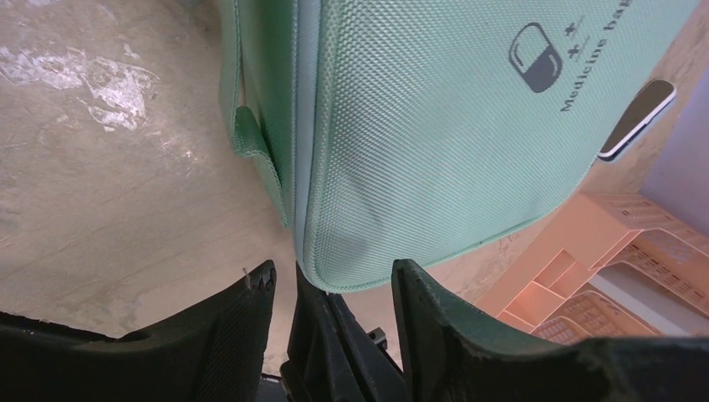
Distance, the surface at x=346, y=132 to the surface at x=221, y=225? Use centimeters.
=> 16.2
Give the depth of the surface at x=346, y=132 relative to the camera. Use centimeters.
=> 12.5
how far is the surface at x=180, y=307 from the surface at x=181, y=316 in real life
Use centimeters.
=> 23.4
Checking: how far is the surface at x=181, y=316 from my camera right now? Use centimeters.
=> 8.5
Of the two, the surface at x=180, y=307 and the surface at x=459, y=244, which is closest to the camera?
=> surface at x=459, y=244
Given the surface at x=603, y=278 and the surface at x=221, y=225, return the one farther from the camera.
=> surface at x=603, y=278
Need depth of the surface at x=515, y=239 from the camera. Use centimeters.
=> 55.8
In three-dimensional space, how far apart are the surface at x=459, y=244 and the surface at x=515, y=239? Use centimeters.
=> 37.8
